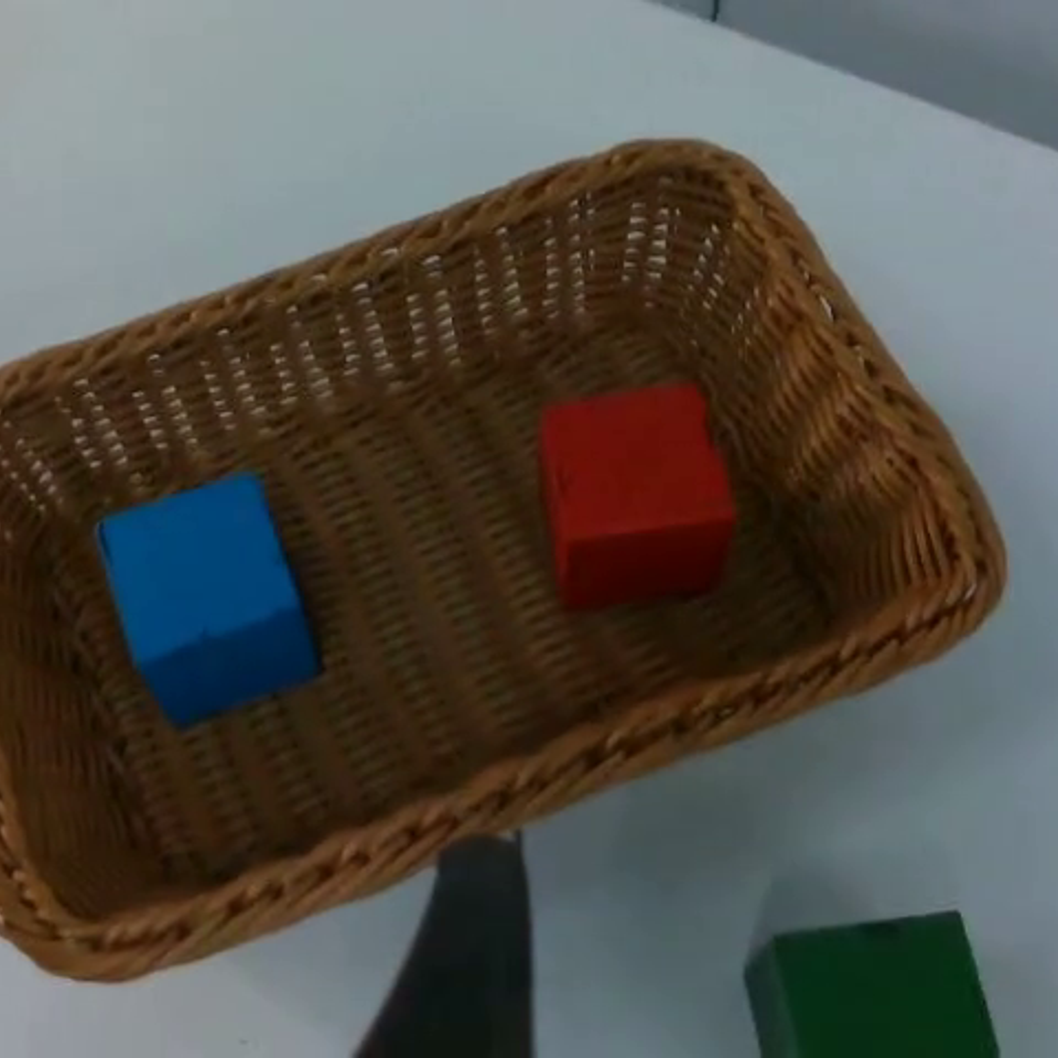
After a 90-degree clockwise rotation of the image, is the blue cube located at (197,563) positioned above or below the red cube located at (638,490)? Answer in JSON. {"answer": "above"}
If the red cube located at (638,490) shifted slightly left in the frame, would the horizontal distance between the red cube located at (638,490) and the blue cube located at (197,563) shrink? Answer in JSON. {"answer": "yes"}
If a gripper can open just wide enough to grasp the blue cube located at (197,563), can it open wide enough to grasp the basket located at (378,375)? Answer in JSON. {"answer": "no"}
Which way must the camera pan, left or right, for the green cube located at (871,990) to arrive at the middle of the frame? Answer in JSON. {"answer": "right"}
